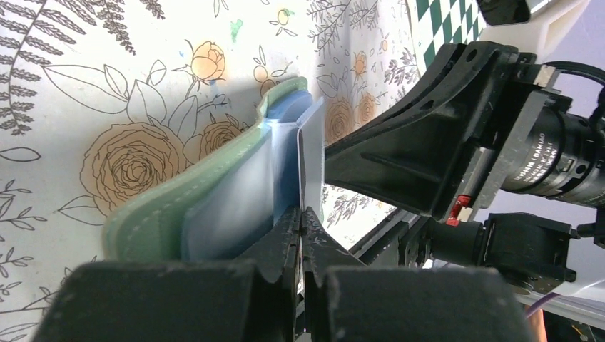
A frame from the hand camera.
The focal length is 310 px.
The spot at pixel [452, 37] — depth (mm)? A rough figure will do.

415

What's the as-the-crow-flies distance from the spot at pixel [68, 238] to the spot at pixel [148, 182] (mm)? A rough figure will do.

32

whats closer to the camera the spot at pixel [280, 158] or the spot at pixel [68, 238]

spot at pixel [68, 238]

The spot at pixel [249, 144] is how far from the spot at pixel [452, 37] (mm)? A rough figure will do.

408

